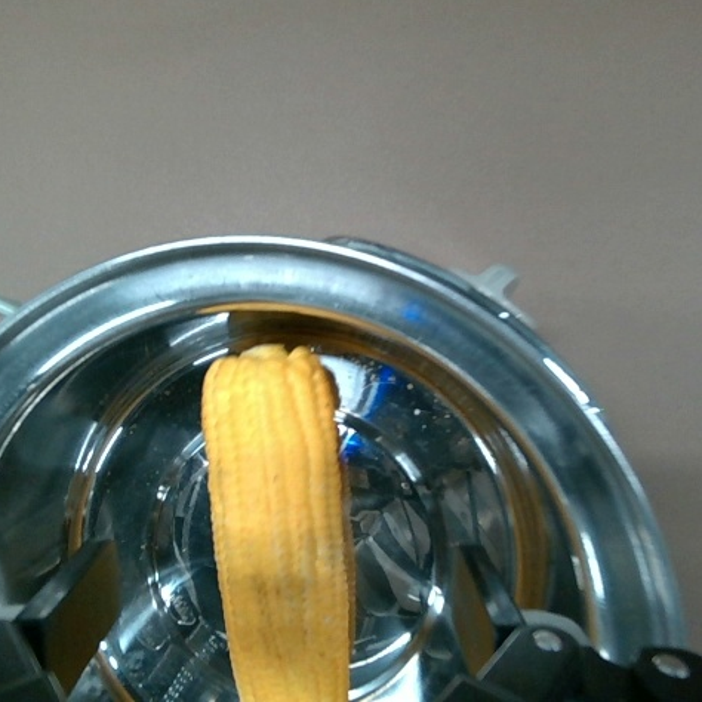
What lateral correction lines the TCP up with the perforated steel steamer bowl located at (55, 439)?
Looks like 8.6 cm to the left.

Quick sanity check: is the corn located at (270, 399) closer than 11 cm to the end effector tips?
Yes.

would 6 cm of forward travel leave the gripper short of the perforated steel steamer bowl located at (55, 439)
No.

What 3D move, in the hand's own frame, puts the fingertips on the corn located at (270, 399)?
Move the gripper 0.8 cm to the left, 3.9 cm up and 3.3 cm forward.

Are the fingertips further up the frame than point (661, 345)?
No.

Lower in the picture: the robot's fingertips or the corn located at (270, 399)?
The robot's fingertips are lower in the picture.

